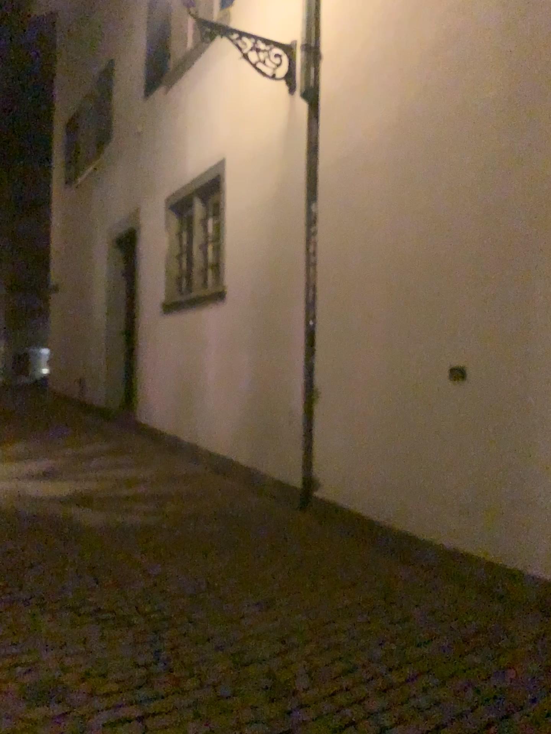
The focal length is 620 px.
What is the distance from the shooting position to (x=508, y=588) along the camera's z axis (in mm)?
3236

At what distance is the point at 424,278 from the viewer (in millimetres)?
3846

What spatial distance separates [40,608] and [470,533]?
2.32 metres

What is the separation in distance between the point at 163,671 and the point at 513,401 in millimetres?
2164

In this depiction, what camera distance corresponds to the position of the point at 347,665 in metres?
2.76

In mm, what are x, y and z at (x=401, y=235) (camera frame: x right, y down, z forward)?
(829, -807, 4027)

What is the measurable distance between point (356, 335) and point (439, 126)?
1.46m

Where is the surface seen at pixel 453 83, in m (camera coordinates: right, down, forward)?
(1.07, -1.65, 3.70)

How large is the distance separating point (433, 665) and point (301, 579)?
105 centimetres

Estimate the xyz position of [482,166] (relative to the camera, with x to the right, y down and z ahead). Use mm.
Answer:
(1175, -1091, 3502)

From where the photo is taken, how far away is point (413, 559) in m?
3.87

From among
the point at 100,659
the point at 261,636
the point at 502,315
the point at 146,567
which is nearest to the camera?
the point at 100,659

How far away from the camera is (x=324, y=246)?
479 cm

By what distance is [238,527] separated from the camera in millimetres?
4535

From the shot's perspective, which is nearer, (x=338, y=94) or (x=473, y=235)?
(x=473, y=235)

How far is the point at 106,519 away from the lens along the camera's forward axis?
15.1 feet

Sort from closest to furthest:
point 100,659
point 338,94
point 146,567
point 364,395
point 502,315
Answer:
1. point 100,659
2. point 502,315
3. point 146,567
4. point 364,395
5. point 338,94

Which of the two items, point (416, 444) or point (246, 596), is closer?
point (246, 596)

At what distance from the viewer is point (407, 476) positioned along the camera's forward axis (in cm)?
389

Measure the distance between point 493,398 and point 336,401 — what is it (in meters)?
1.42

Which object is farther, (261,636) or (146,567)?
(146,567)

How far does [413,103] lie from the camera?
398 cm

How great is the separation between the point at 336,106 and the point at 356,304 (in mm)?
1541
